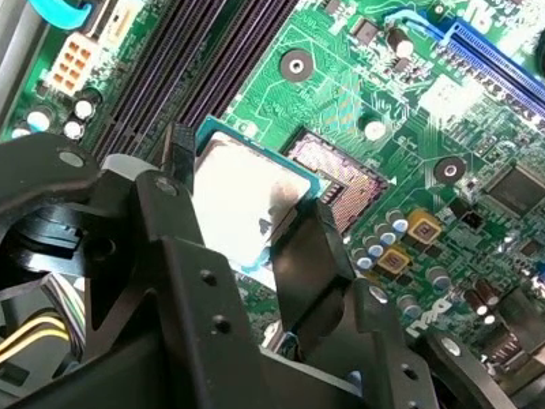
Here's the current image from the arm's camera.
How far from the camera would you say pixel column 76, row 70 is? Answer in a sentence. Looking through the camera, pixel column 76, row 70 is about 17.9cm away.
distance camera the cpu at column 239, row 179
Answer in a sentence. The distance between the lens and the cpu at column 239, row 179 is 14.8cm.
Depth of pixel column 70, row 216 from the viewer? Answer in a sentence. Seen from the camera, pixel column 70, row 216 lies at a depth of 10.0cm.
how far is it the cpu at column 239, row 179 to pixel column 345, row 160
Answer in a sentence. A string stretched from the cpu at column 239, row 179 to pixel column 345, row 160 would measure 7.5cm.
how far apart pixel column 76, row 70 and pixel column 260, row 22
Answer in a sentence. The direct distance between pixel column 76, row 70 and pixel column 260, row 22 works out to 6.4cm.
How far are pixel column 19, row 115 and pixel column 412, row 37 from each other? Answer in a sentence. The actual distance between pixel column 19, row 115 and pixel column 412, row 37 is close to 14.5cm.
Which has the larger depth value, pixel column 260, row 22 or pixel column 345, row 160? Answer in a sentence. For pixel column 260, row 22 versus pixel column 345, row 160, the deeper object is pixel column 345, row 160.
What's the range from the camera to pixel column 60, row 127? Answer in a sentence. In camera coordinates, pixel column 60, row 127 has a depth of 19.7cm.
